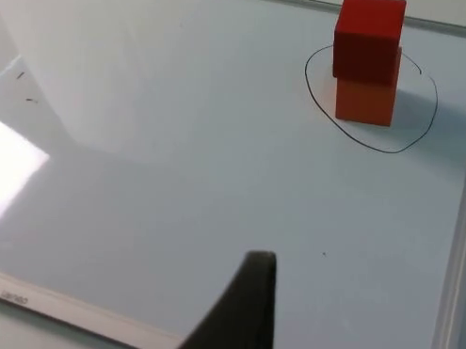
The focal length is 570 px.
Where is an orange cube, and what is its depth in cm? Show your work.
Pixel: (362, 102)
Edge pixels: (338, 78), (396, 87)
Size in pixels = sqrt((396 - 338)^2 + (87 - 78)^2) = 59 px
Physical size ≈ 4.7 cm
Distance from the camera = focal length * physical size / size in pixels = 570 * 4.7 / 59 = 45.4 cm
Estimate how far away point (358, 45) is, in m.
0.432
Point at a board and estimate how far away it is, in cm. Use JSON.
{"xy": [172, 142], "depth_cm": 49.4}
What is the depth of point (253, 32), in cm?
59.0
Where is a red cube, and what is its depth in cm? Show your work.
Pixel: (371, 20)
Edge pixels: (334, 33), (398, 43)
Size in pixels = sqrt((398 - 334)^2 + (43 - 33)^2) = 65 px
Physical size ≈ 4.8 cm
Distance from the camera = focal length * physical size / size in pixels = 570 * 4.8 / 65 = 42.1 cm
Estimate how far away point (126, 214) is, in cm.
44.7
